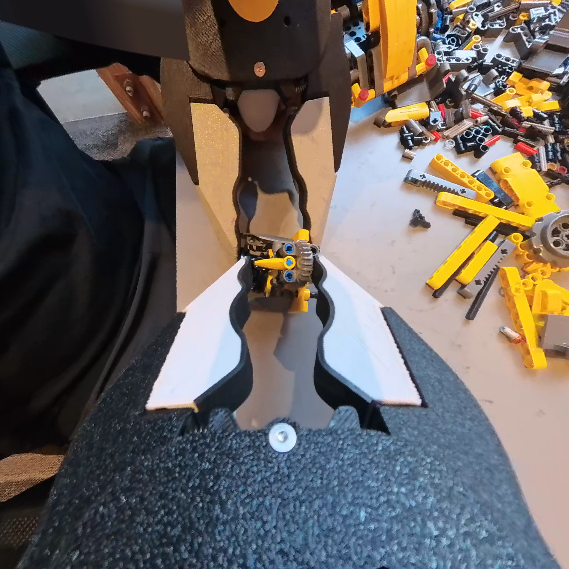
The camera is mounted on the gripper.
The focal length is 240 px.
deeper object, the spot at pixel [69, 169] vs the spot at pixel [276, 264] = spot at pixel [69, 169]
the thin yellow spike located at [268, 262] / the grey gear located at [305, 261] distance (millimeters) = 22
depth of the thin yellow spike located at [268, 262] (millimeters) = 139
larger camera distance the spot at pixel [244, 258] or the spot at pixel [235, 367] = spot at pixel [244, 258]
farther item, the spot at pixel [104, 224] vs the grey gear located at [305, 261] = spot at pixel [104, 224]
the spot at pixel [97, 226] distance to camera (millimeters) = 232
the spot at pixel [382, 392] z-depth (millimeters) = 65
